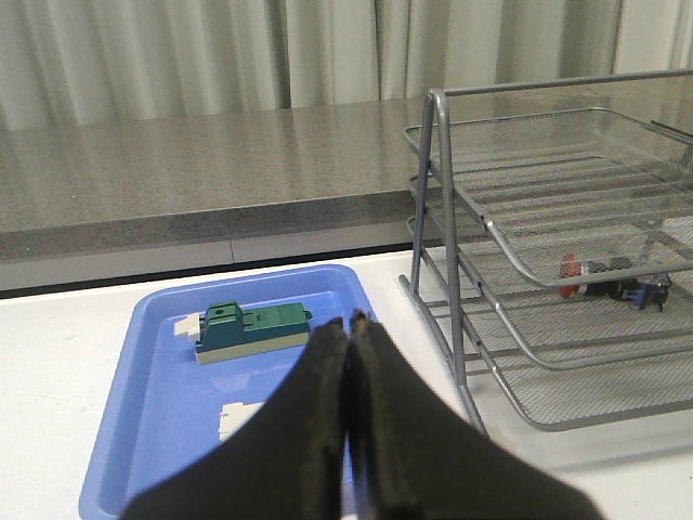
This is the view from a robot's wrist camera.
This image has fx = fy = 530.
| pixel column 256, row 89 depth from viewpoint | 123.8 centimetres. |
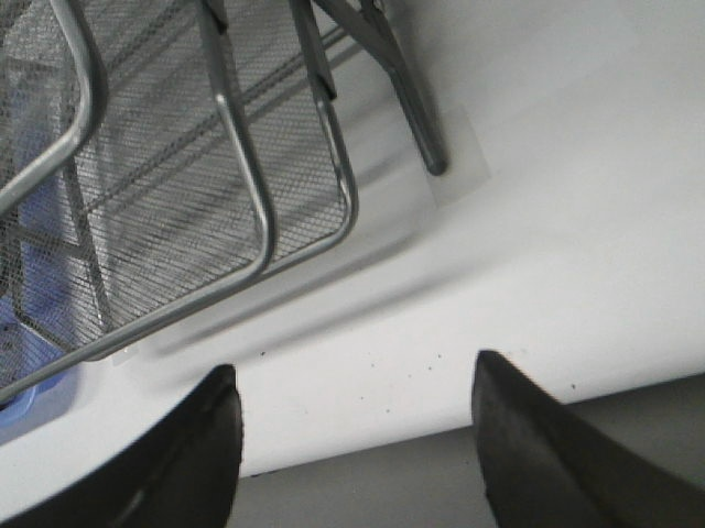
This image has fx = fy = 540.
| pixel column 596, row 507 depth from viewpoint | 6.1 centimetres. |
